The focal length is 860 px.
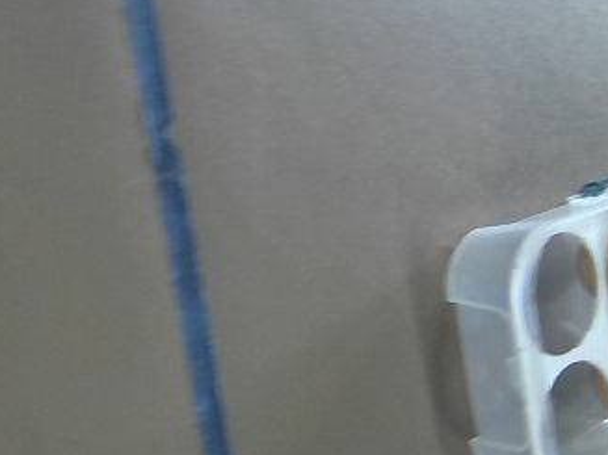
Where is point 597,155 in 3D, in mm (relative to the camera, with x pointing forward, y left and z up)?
(374, -120, 29)

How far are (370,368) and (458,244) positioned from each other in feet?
0.20

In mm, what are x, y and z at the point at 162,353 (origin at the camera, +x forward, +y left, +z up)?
(252, 42, -37)

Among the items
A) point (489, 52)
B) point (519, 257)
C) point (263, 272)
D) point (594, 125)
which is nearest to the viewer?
point (263, 272)

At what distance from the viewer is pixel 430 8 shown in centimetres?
32.0

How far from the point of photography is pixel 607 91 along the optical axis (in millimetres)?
378

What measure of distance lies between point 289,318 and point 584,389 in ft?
0.41

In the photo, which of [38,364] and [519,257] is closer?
[38,364]

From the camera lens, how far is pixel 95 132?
0.794ft

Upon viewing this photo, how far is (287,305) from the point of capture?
0.917 feet

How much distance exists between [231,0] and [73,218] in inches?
3.39

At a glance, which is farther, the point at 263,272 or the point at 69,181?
the point at 263,272

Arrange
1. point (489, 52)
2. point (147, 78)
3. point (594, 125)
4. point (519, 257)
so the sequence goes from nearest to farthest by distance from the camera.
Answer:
point (147, 78), point (519, 257), point (489, 52), point (594, 125)

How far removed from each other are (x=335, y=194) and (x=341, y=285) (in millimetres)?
31

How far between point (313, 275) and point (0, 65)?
119mm

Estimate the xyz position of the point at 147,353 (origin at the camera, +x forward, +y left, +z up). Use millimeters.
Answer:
(249, 46, -37)

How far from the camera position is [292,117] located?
28.3 cm

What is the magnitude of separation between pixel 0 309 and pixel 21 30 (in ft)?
0.25

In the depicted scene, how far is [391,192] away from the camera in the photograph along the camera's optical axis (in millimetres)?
307

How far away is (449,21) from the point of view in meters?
0.33

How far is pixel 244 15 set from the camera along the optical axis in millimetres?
273

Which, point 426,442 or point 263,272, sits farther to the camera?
point 426,442

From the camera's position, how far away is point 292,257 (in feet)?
0.92
